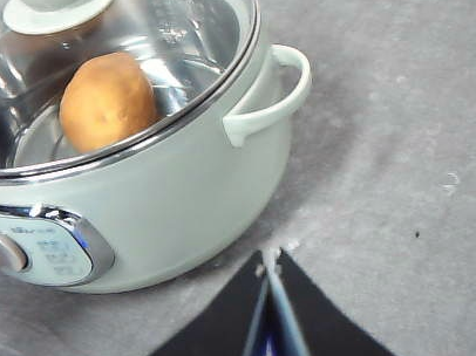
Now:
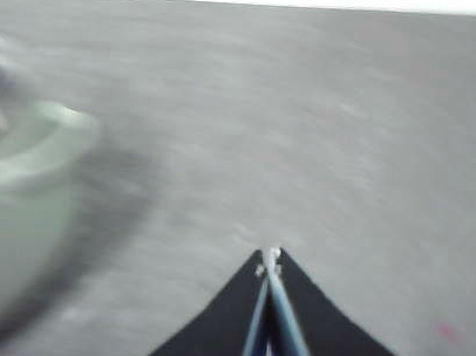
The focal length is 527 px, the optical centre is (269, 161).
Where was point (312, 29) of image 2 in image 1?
out of view
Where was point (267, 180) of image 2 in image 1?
[473, 117]
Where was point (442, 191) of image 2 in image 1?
out of view
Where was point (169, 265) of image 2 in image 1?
[370, 202]
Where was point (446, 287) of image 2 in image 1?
out of view
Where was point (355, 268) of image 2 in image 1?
out of view
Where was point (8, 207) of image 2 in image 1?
[239, 147]
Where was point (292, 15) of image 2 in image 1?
out of view
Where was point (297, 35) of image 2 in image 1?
out of view
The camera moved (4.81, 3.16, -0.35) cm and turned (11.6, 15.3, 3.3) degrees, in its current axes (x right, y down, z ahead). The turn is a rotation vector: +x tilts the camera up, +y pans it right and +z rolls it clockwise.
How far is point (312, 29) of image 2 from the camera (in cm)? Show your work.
In image 1: out of view, so can't triangulate
Depth by eye ≈ 71.1 cm
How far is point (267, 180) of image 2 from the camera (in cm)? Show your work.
In image 1: (473, 117)
Lens distortion: small
Corrected for the turn = (473, 117) rotated by (-11.6, -15.3, -3.3) degrees = (323, 217)
Parallax in x = 323 - 267 = 56 px
Pixels from centre = 323 - 269 = 54 px
Depth = (focal length × move right - pixels from centre × move ahead) / parallax = (527 × 4.81 - 54 × (-0.35)) / 56 = (2534.87 - (-18.9)) / 56 = 2553.77 / 56 = 45.6 cm
